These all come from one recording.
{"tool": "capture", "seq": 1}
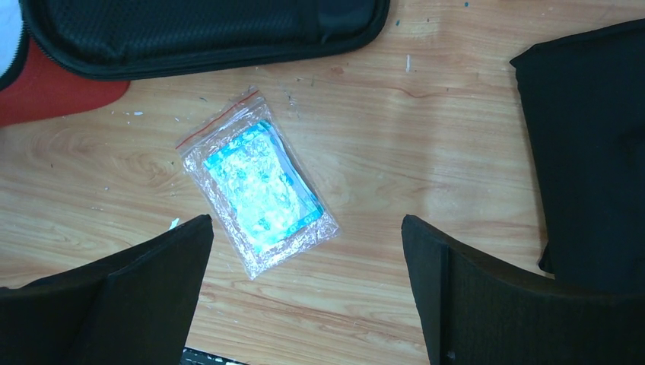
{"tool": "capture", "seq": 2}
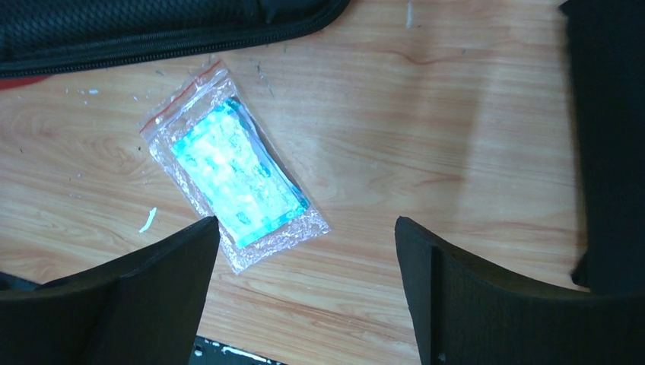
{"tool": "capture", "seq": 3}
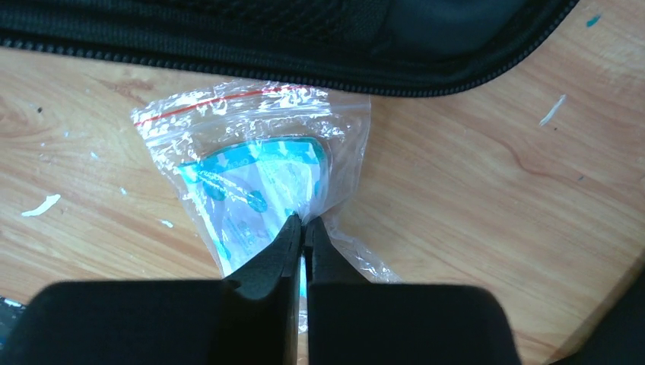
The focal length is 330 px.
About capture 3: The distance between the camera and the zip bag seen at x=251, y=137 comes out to 13.4cm.
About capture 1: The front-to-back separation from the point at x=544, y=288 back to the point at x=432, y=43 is 16.0cm.
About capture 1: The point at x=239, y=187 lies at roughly 26.6cm from the camera.
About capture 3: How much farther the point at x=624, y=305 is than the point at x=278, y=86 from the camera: 3.0cm.
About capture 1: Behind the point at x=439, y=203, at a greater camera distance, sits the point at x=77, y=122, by 5.7cm.
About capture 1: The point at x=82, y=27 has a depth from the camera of 19.1cm.
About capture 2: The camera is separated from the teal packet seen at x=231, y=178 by 22.3cm.
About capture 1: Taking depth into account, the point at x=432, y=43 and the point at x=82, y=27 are 22.1cm apart.
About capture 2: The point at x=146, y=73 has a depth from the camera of 22.2cm.
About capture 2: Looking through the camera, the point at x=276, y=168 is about 21.3cm away.
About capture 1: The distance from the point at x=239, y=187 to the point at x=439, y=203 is 15.6cm.
